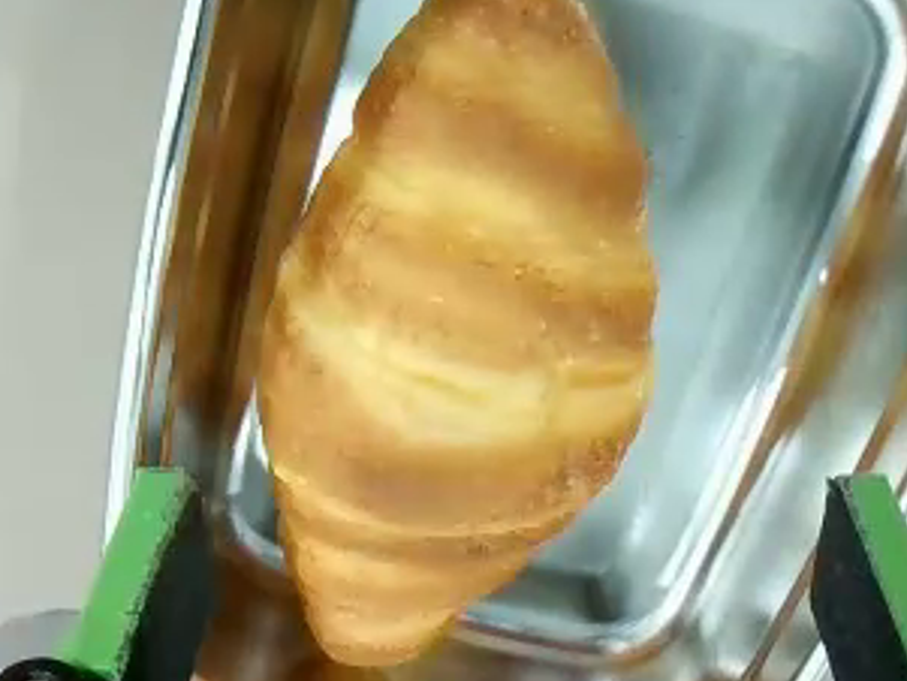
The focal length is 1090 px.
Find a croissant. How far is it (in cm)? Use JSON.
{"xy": [456, 299], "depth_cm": 16.7}
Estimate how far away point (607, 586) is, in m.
0.233
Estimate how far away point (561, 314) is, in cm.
17.0
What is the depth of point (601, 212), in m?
0.172
